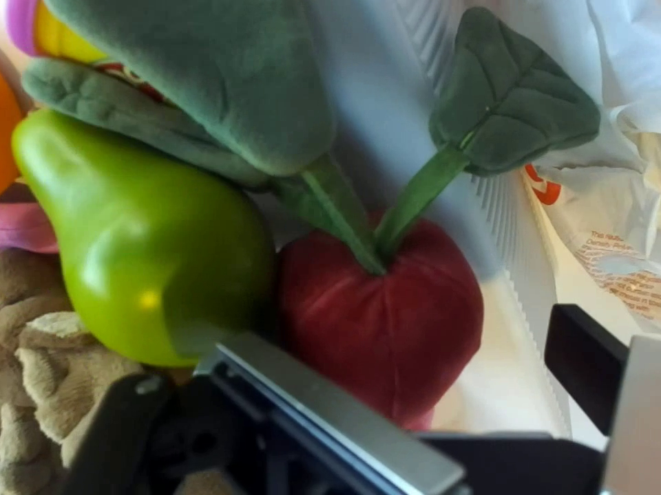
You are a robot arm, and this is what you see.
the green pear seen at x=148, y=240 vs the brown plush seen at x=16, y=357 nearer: green pear
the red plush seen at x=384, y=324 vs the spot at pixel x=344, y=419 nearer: spot at pixel x=344, y=419
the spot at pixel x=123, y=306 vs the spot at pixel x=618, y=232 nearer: spot at pixel x=123, y=306
